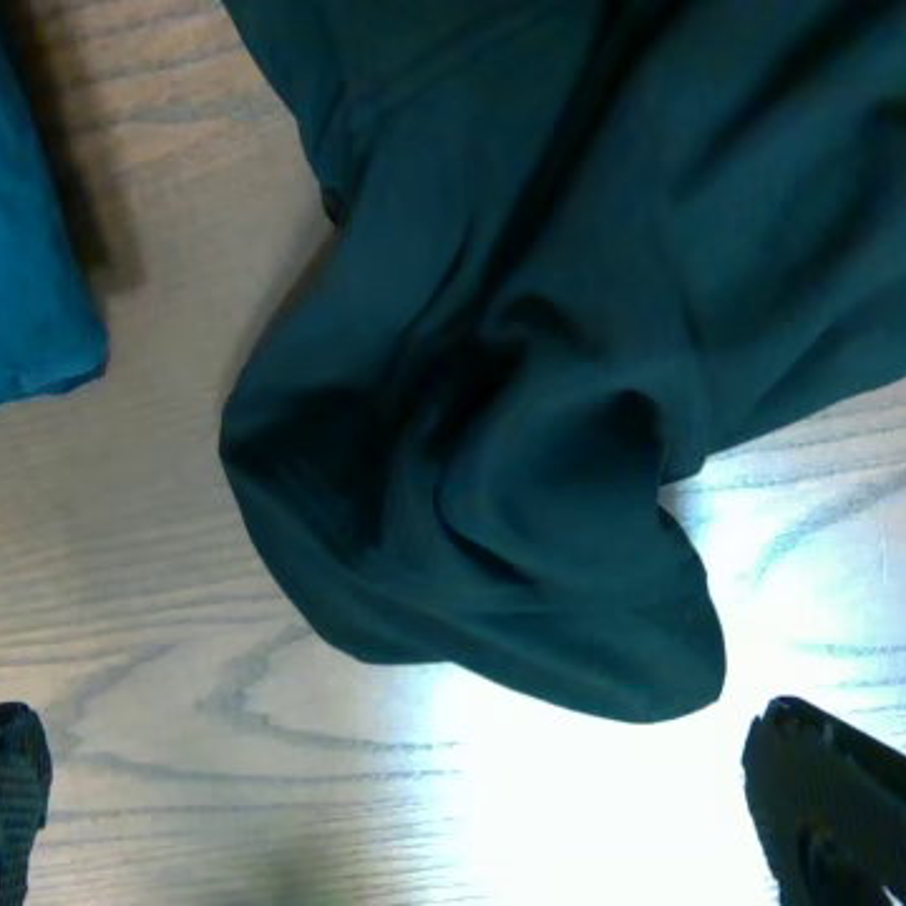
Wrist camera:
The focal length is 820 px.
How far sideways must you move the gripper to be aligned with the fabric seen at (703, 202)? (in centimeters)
Right by 9.2 centimeters
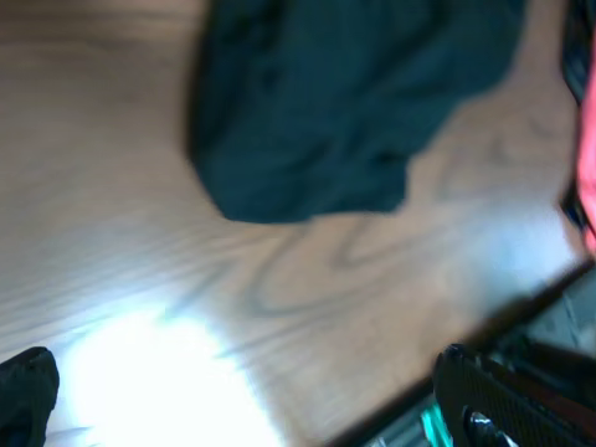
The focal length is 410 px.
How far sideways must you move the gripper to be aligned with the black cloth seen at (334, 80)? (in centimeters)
Right by 7.5 centimeters
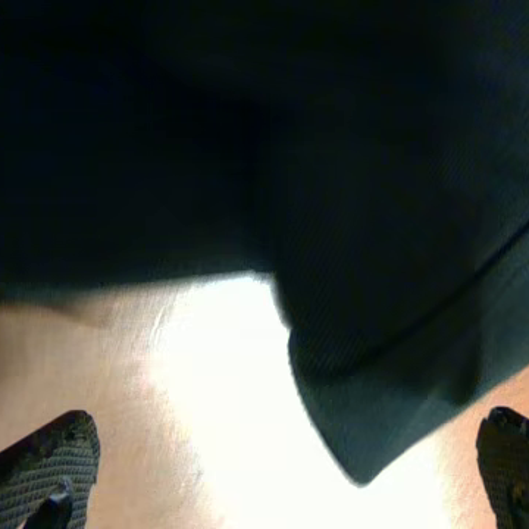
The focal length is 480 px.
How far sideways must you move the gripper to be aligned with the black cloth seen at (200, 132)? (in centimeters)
Left by 1.9 centimeters
